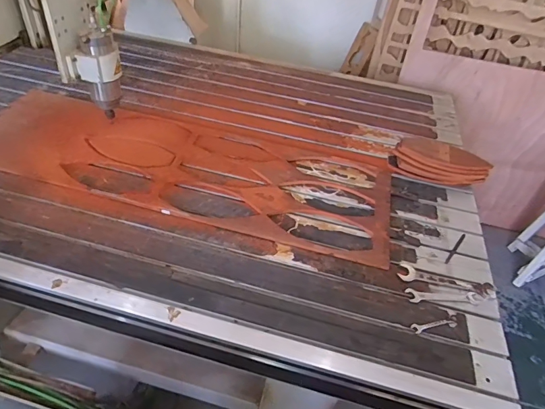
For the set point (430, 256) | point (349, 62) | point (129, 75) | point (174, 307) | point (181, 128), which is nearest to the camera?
point (174, 307)

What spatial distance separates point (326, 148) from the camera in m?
1.500

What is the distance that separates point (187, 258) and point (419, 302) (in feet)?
1.988

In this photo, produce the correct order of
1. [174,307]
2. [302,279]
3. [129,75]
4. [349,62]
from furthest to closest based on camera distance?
[349,62] > [129,75] > [302,279] > [174,307]

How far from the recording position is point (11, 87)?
153.8 cm

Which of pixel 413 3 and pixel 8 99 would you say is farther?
pixel 413 3

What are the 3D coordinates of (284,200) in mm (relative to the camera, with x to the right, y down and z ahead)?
(38, -13, 1226)

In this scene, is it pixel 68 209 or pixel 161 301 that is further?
pixel 68 209

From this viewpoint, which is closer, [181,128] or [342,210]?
[342,210]

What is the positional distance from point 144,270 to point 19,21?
81.0 cm

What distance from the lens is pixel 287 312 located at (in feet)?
3.091

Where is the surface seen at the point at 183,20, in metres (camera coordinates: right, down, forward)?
(-0.451, -0.926, 1.997)

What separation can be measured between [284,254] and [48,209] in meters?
0.688

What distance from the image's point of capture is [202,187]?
1238mm

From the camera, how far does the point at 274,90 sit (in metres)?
1.770

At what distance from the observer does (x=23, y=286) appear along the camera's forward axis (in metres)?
0.972

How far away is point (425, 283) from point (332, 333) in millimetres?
321

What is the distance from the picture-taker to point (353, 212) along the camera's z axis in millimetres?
1244

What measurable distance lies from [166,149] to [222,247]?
0.438 m

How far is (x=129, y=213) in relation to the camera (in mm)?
1124

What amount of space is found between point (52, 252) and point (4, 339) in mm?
568

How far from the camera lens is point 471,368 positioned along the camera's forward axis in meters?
0.906

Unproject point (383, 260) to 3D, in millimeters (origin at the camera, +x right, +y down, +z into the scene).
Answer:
(302, 152, 1099)
